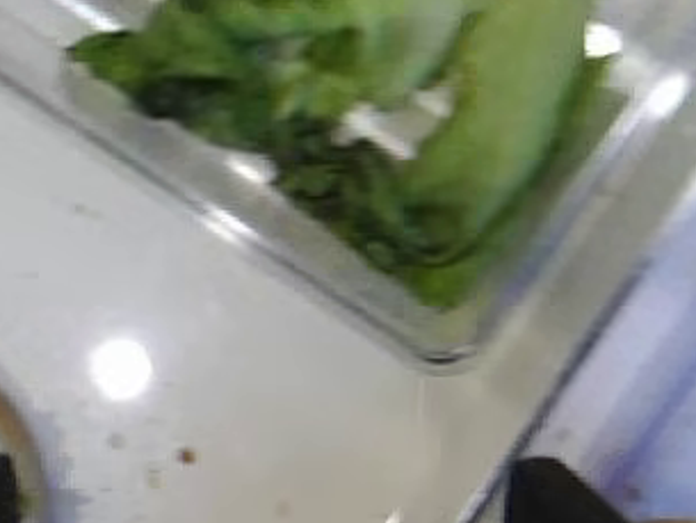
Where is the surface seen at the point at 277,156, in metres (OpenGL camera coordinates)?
(-0.015, 0.022, -0.232)

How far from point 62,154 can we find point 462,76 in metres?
0.09

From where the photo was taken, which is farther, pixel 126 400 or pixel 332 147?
pixel 126 400

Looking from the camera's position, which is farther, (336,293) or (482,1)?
(336,293)

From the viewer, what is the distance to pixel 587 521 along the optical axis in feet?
0.34

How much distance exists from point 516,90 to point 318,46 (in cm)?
4.1

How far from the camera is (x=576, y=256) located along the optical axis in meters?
0.24

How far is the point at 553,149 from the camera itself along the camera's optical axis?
22.3cm

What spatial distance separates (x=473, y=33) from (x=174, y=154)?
2.79 inches

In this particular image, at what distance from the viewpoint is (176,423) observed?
256mm

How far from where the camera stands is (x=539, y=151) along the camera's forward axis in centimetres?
21.9

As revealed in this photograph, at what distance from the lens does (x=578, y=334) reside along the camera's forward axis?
240 millimetres

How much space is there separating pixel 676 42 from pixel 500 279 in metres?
0.06

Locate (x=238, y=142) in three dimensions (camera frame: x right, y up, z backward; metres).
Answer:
(-0.023, 0.025, -0.233)

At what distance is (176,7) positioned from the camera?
0.22m

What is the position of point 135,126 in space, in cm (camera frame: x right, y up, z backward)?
(-4.8, 3.0, -24.7)

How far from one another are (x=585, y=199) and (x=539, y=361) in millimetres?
36

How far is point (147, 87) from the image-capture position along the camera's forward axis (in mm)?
230

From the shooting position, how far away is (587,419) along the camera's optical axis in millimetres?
250

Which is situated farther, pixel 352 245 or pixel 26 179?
pixel 26 179

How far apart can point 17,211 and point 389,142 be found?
0.288ft
